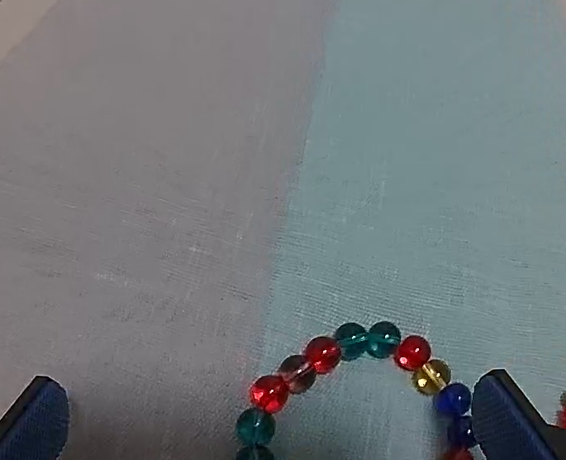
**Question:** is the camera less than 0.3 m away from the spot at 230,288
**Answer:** Yes.

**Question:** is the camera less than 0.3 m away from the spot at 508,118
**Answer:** Yes.

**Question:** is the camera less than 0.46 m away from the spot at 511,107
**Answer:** Yes.

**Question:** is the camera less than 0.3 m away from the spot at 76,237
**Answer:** Yes.

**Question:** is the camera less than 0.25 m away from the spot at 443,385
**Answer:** Yes.

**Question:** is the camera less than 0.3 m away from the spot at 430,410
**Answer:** Yes.

